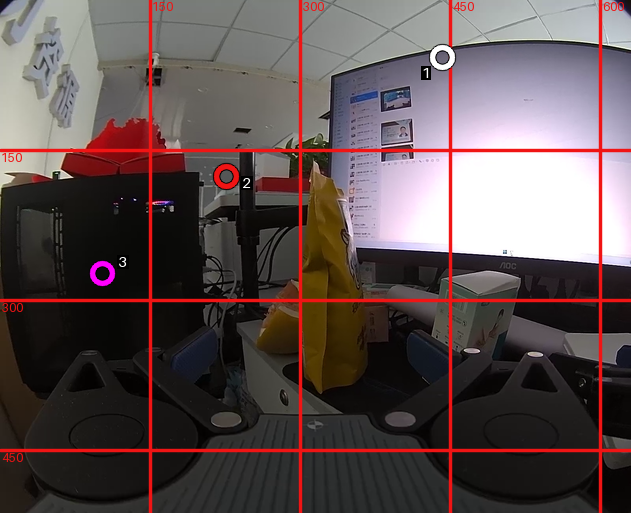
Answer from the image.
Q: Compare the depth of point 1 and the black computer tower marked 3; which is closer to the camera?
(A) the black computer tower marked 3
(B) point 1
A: (B)
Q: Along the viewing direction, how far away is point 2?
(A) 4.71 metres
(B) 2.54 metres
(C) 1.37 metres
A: (A)
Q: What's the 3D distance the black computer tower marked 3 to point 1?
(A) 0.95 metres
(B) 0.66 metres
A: (B)
